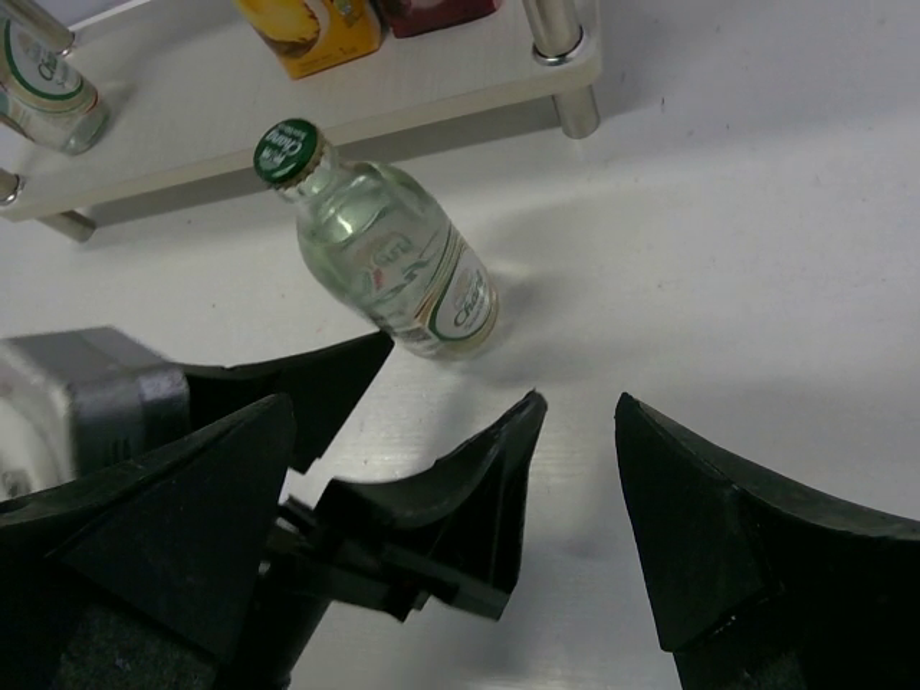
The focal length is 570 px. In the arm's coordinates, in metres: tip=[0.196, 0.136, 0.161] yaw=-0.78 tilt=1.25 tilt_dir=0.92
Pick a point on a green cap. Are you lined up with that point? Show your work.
Green cap: at (289, 151)
Spot straight below the gripper: (577, 480)
Error right in the picture ≈ -0.060 m
Error up in the picture ≈ 0.096 m
Picture right, in the arm's axes = (cos(yaw), sin(yaw)) = (cos(-0.78), sin(-0.78)) = (0.711, -0.703)
Picture up, in the arm's axes = (-sin(yaw), cos(yaw)) = (0.703, 0.711)
Move = error right × picture right + error up × picture up = -0.060 × (0.711, -0.703) + 0.096 × (0.703, 0.711) = (0.025, 0.110) m
Target = tip + move = (0.196, 0.136) + (0.025, 0.110) = (0.221, 0.246) m
Distance to move = √(0.025² + 0.110²) = 0.113 m
Lined up (within 0.02 m)? 0.113 ≥ 0.02, so no
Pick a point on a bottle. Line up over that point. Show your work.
Bottle: at (381, 245)
Spot straight below the gripper: (577, 480)
Error right in the picture ≈ -0.044 m
Error up in the picture ≈ 0.077 m
Picture right, in the arm's axes = (cos(yaw), sin(yaw)) = (cos(-0.78), sin(-0.78)) = (0.711, -0.703)
Picture up, in the arm's axes = (-sin(yaw), cos(yaw)) = (0.703, 0.711)
Move = error right × picture right + error up × picture up = -0.044 × (0.711, -0.703) + 0.077 × (0.703, 0.711) = (0.023, 0.086) m
Target = tip + move = (0.196, 0.136) + (0.023, 0.086) = (0.219, 0.222) m
Distance to move = √(0.023² + 0.086²) = 0.089 m
Lined up before moving (within 0.02 m)? 0.089 ≥ 0.02, so no
